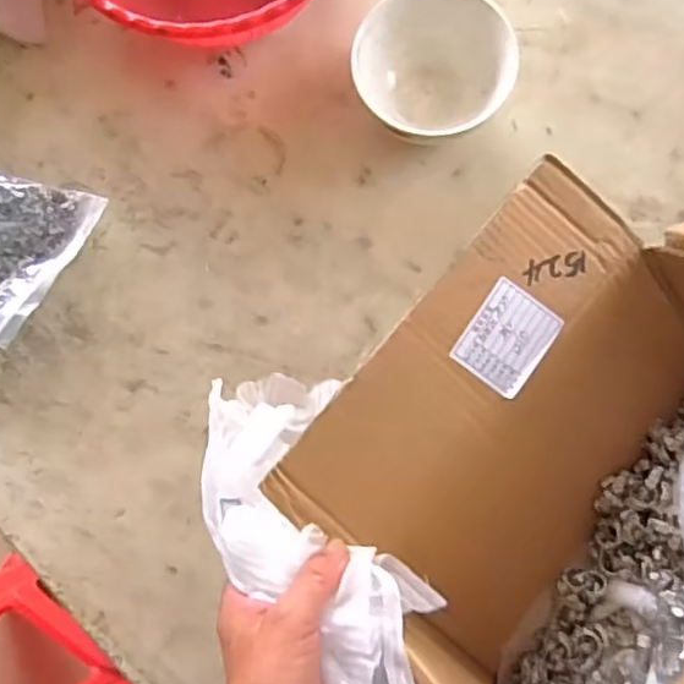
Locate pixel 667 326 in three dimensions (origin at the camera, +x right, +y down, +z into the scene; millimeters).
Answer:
(215, -11, 503)

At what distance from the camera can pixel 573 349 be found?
1.569 feet

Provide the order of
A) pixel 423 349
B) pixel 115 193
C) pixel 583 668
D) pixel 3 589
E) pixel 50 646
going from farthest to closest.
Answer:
pixel 50 646
pixel 3 589
pixel 115 193
pixel 583 668
pixel 423 349

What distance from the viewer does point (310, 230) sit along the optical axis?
62.6cm

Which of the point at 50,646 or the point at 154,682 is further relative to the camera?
the point at 50,646

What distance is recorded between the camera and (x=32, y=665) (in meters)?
1.240

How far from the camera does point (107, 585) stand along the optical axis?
57.7cm

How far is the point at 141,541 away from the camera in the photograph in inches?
22.92

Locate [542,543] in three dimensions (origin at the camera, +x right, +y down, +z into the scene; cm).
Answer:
(13.7, 13.9, 51.8)

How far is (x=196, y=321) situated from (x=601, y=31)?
42.7 cm

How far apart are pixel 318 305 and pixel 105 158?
23.5 centimetres

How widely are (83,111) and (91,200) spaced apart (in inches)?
3.71

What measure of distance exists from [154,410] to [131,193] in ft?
0.626

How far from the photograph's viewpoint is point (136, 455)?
60.8 centimetres

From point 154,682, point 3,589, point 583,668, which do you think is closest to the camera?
point 583,668

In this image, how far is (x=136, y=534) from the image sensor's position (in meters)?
0.582

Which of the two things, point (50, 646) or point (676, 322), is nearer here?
point (676, 322)

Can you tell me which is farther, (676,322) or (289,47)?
(289,47)

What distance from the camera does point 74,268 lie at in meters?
0.624

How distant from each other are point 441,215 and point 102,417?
1.079 ft

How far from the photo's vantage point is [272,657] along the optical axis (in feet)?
1.231

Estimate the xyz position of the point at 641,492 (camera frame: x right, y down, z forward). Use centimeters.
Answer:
(19.9, 10.0, 50.7)

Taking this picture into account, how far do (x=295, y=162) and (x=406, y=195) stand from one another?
100 millimetres
